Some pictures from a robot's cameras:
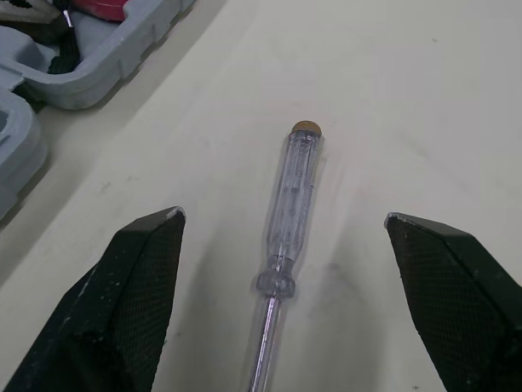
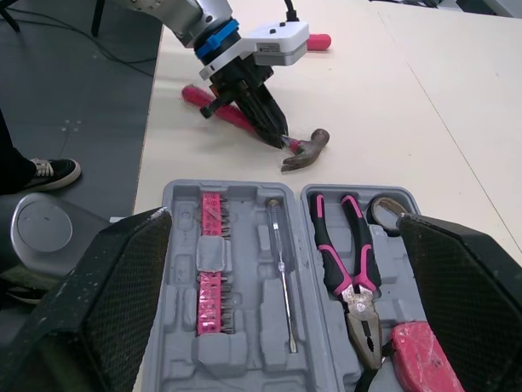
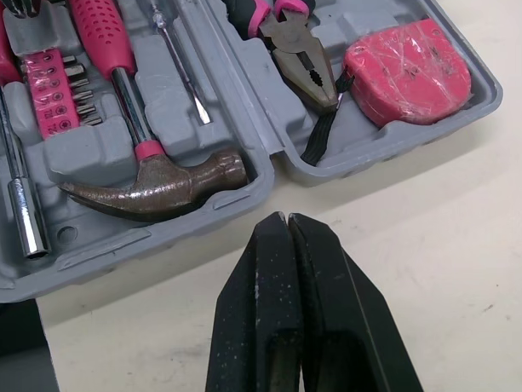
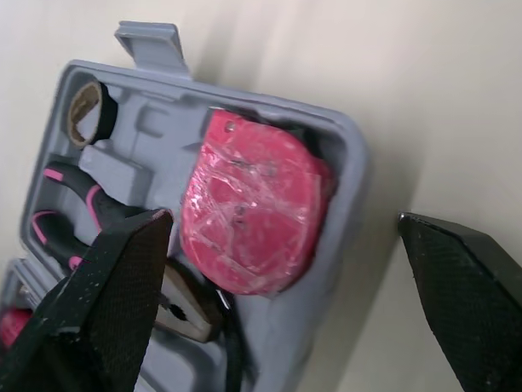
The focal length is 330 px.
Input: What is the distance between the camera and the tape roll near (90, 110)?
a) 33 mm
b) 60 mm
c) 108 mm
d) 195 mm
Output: d
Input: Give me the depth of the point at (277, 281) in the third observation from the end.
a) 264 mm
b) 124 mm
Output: a
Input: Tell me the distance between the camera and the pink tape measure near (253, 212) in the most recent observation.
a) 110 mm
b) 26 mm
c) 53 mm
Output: a
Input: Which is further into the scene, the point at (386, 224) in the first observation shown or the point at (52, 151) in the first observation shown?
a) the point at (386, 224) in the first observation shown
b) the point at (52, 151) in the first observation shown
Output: b
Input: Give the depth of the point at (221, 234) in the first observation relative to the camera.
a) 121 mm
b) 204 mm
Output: a
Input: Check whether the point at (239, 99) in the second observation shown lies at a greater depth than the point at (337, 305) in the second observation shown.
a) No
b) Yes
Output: b
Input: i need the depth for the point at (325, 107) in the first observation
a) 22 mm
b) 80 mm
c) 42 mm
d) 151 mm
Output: d
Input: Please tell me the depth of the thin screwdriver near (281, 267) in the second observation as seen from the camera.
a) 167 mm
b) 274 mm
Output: b
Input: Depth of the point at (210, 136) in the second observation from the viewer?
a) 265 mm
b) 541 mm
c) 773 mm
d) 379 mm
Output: d
